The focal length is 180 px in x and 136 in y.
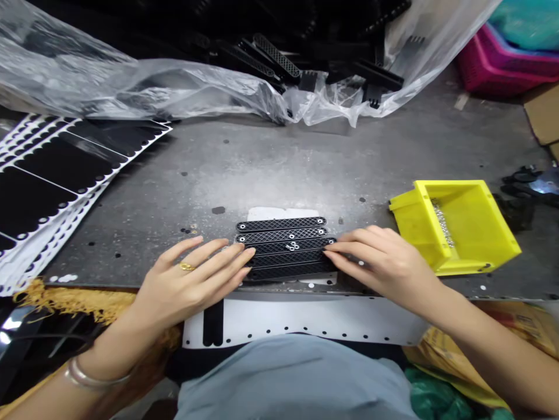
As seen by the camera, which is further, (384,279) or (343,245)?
(343,245)

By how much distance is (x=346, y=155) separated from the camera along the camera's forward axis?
37.6cm

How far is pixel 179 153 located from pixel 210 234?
206 millimetres

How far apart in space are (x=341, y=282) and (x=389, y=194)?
0.23 metres

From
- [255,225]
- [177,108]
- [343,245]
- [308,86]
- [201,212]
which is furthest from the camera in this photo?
[308,86]

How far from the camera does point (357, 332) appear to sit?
31.8cm

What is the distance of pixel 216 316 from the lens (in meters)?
0.31

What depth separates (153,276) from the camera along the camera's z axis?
0.18 m

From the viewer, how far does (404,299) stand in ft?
0.59

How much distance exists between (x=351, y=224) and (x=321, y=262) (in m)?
0.11

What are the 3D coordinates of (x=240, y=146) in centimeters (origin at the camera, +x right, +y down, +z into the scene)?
(-7.5, -16.1, 35.7)

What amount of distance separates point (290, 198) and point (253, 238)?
0.382 feet

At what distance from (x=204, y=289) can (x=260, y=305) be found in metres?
0.19

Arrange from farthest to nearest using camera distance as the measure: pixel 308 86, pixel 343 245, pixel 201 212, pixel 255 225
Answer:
pixel 308 86, pixel 201 212, pixel 255 225, pixel 343 245

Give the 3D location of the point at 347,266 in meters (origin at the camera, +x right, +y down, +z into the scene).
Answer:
(0.081, 0.088, 0.220)

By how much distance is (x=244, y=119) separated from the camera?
38.4cm

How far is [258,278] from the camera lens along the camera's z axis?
9.68 inches

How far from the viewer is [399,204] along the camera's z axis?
0.31 meters

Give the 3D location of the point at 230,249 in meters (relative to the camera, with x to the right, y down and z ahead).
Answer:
(-0.057, 0.061, 0.214)

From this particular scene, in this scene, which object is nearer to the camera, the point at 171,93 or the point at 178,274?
the point at 178,274

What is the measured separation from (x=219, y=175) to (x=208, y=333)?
350 mm

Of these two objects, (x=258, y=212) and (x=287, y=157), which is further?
(x=287, y=157)

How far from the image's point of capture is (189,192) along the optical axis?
31.3 centimetres
